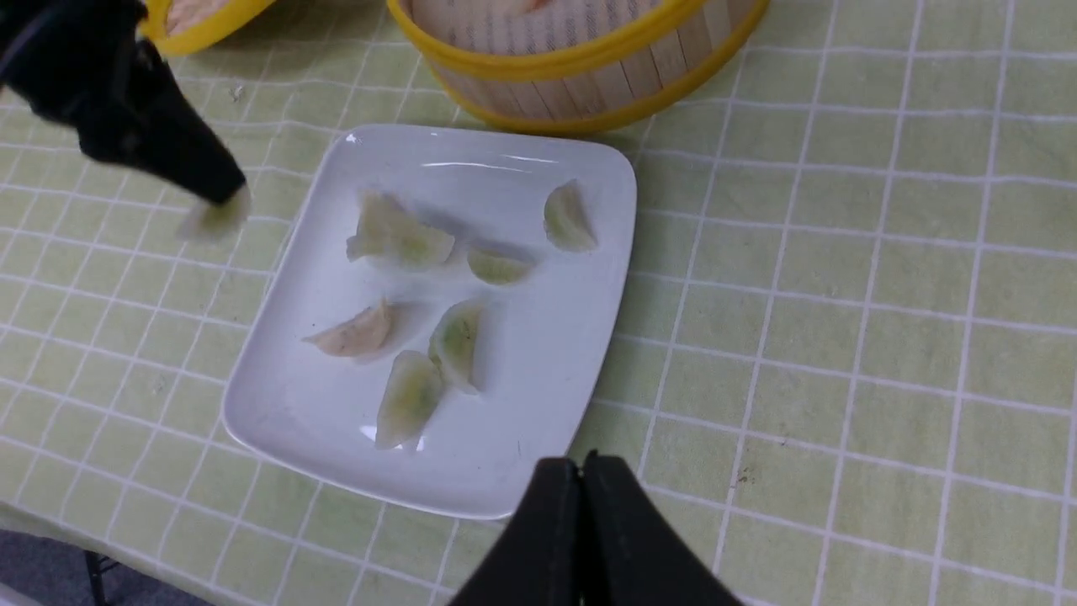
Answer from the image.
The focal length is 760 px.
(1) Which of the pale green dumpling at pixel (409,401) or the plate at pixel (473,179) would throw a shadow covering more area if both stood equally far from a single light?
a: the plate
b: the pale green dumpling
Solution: a
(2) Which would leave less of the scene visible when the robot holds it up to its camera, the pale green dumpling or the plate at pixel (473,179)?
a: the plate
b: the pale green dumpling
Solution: a
